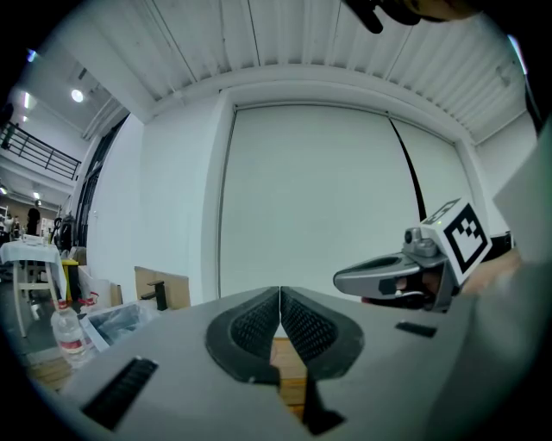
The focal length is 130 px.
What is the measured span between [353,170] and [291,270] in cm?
88.6

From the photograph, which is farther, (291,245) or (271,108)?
(271,108)

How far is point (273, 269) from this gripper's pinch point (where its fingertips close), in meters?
0.752

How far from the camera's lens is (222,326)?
0.163 feet

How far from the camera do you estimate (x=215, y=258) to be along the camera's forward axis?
0.801 m

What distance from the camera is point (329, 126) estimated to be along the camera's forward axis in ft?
3.259

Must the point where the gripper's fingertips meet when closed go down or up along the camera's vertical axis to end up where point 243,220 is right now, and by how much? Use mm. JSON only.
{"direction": "up", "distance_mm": 47}

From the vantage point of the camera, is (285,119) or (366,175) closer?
(366,175)

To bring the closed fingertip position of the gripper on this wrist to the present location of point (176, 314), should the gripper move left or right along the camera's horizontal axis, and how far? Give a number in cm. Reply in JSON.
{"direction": "left", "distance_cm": 6.2}

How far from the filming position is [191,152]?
0.834 meters

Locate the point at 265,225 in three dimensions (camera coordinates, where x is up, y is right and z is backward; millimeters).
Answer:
(-36, -76, -869)

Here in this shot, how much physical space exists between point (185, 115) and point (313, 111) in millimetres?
1329

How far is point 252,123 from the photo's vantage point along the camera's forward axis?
1061 millimetres

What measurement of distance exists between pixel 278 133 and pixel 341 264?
1.155 meters

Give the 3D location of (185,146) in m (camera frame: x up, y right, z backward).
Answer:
(0.608, -0.758, -0.860)

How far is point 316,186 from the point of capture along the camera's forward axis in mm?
898

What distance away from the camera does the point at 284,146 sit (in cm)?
97.9

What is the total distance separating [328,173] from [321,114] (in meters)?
0.703

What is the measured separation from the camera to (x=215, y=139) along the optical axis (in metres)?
0.831

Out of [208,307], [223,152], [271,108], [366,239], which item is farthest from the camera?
[271,108]

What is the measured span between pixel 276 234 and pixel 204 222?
46.0 centimetres

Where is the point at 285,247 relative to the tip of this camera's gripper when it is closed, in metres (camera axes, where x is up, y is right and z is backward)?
(-0.128, 0.053, -0.724)

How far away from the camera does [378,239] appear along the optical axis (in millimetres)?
794

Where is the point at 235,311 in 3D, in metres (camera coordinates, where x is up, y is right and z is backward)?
(-0.054, -0.024, -0.065)

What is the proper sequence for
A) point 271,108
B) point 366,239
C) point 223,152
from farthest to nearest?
1. point 271,108
2. point 223,152
3. point 366,239

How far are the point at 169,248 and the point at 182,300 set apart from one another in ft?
1.112

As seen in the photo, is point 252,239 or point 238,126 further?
point 238,126
